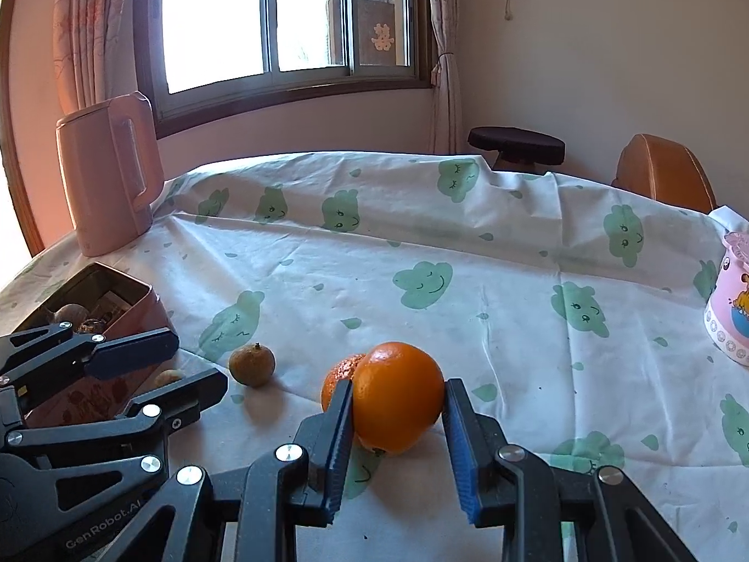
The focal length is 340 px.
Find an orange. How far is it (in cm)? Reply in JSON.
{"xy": [396, 382], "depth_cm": 10.6}
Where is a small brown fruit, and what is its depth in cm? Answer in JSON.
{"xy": [250, 363], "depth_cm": 17.3}
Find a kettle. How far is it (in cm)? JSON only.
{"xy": [125, 179], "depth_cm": 32.6}
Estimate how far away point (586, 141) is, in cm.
178.0
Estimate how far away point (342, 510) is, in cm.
12.5
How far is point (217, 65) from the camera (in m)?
0.954
